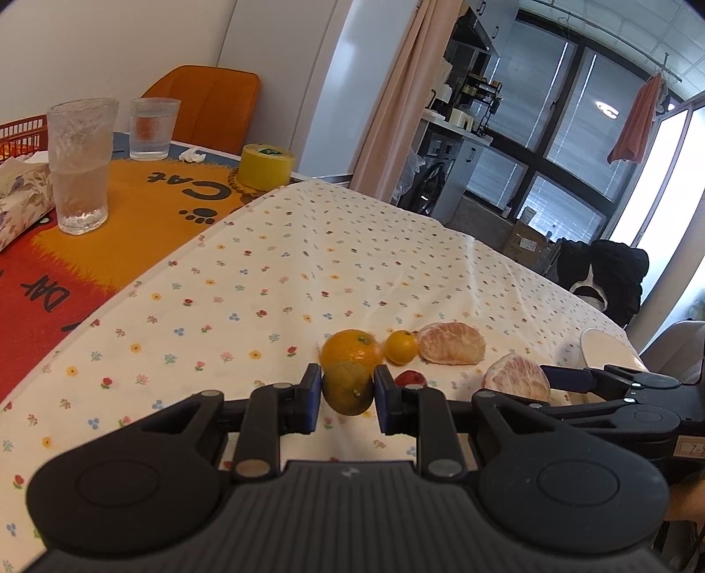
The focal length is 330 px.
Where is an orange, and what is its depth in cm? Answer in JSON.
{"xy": [351, 345], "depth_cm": 19.9}
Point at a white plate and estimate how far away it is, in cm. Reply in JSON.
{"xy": [600, 349], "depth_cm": 32.8}
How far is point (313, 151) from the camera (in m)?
0.928
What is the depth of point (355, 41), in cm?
74.5
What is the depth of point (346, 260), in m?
0.335
